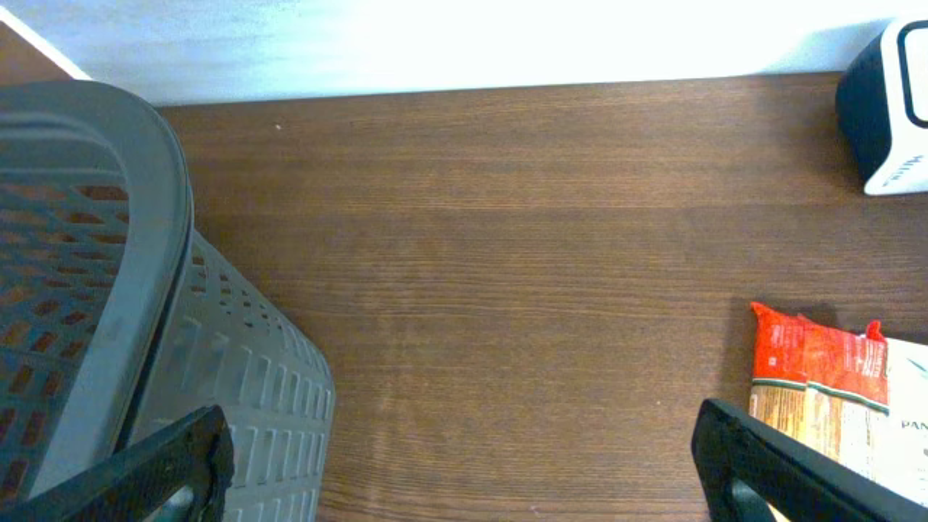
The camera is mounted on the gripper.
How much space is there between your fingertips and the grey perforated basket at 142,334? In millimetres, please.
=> ~106 millimetres
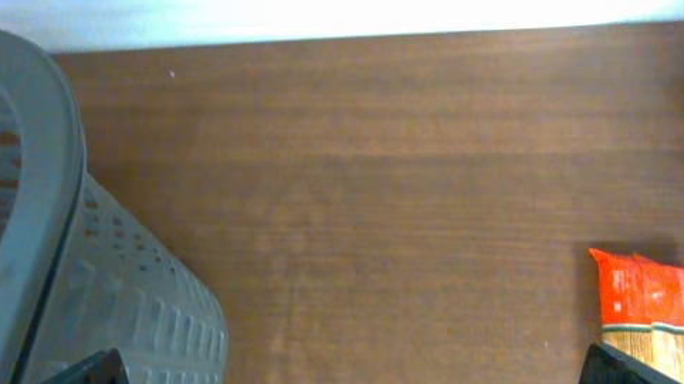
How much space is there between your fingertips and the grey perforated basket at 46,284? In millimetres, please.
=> ~106 millimetres
